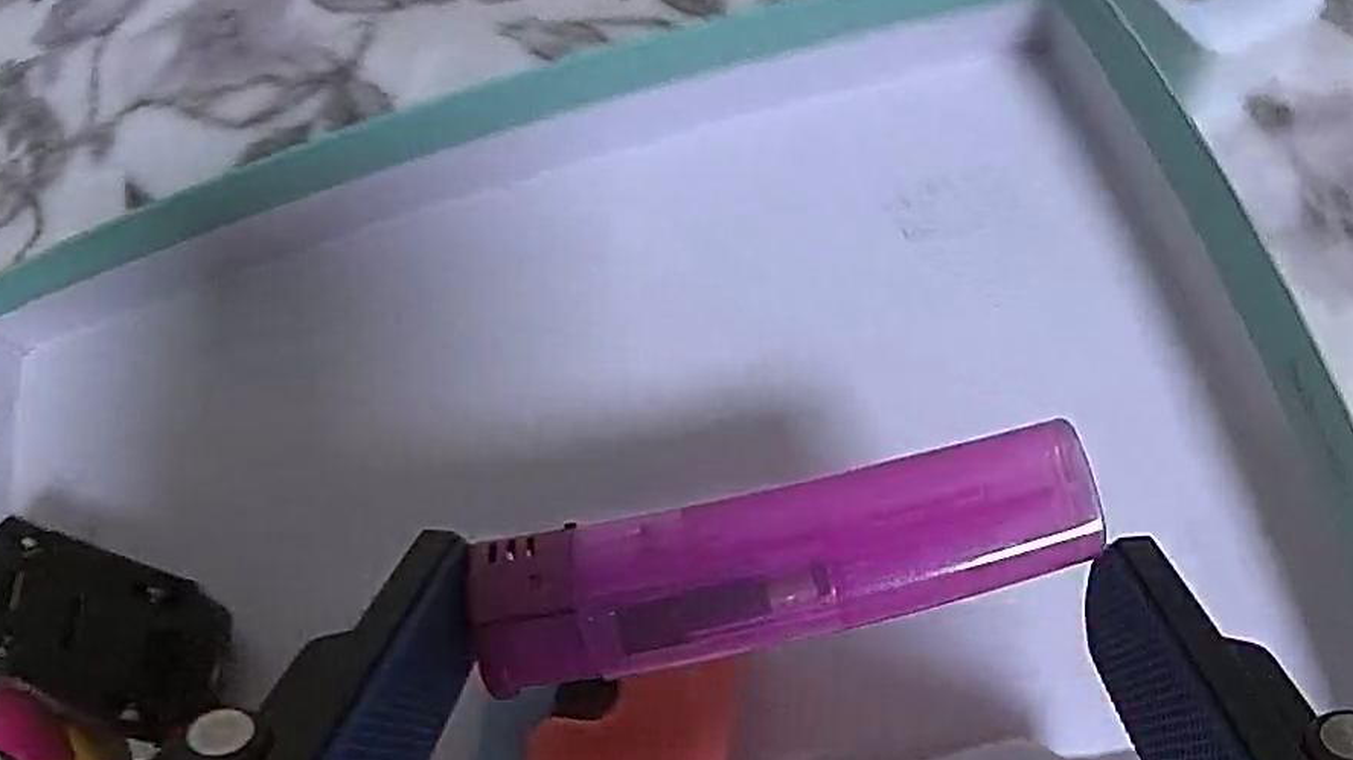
Were the photo reflected across its horizontal midline, where would the tray at pixel <924, 209> end up, right or left?

Right

If a hook dragged the tray at pixel <924, 209> horizontally until it reached the nearer side edge of the picture, would it move right or left?

Right

